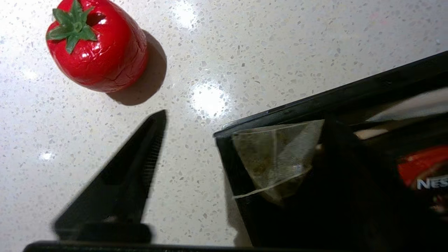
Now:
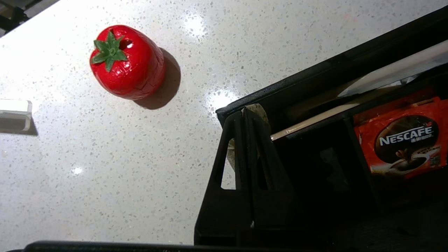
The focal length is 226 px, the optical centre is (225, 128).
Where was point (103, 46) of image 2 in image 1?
[65, 17]
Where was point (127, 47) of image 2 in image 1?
[98, 23]
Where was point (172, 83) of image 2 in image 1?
[155, 75]
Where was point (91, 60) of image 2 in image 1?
[47, 35]
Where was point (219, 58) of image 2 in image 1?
[216, 51]
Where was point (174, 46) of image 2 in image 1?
[162, 30]
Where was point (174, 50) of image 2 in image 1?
[161, 35]
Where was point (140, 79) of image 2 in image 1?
[113, 67]
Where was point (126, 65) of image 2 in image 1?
[95, 47]
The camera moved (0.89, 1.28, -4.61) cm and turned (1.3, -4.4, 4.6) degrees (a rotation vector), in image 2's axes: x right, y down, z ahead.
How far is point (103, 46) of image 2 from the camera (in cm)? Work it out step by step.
Match in image 1: (65, 17)
Lens distortion: small
Corrected for the turn = (65, 17) rotated by (-1.3, 4.4, -4.6) degrees = (84, 40)
Parallax in x = 84 − 103 = -19 px
Pixels from centre = 84 − 225 = -141 px
Depth = (focal length × move right − pixels from centre × move ahead) / parallax = (226 × 0.89 − (-141) × (-4.61)) / (-19) = (201.14 − 650.01) / (-19) = -448.87 / (-19) = 23.6 cm
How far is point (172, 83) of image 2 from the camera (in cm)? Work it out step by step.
Match in image 1: (155, 75)
Lens distortion: small
Corrected for the turn = (155, 75) rotated by (-1.3, 4.4, -4.6) degrees = (170, 86)
Parallax in y = 86 − 83 = 3 px, too small to triangulate
Depth by eye ≈ 27.7 cm
